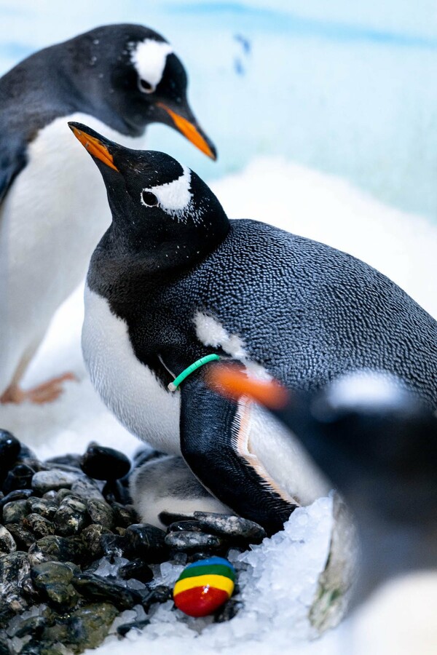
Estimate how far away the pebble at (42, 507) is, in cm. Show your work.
Endpoints: (27, 500), (56, 512)
Physical size ≈ 2.6 cm
Apparent size = √((56 - 27)² + (512 - 500)²) = 31 px
Focal length ≈ 3630 px
Depth = focal length · physical size / apparent size = 3630 · 2.6 / 31 = 304.5 cm
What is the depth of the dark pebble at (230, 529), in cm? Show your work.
Endpoints: (193, 517), (266, 536)
Physical size ≈ 6.1 cm
Apparent size = √((266 - 193)² + (536 - 517)²) = 75 px
Depth = focal length · physical size / apparent size = 3630 · 6.1 / 75 = 295.2 cm
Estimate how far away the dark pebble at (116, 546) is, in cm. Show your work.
Endpoints: (113, 533), (113, 561)
Physical size ≈ 2.3 cm
Apparent size = 561 - 533 = 28 px
Depth = focal length · physical size / apparent size = 3630 · 2.3 / 28 = 298.2 cm
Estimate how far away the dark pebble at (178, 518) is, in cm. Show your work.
Endpoints: (158, 515), (193, 521)
Physical size ≈ 3.0 cm
Apparent size = √((193 - 158)² + (521 - 515)²) = 36 px
Depth = focal length · physical size / apparent size = 3630 · 3.0 / 36 = 302.5 cm
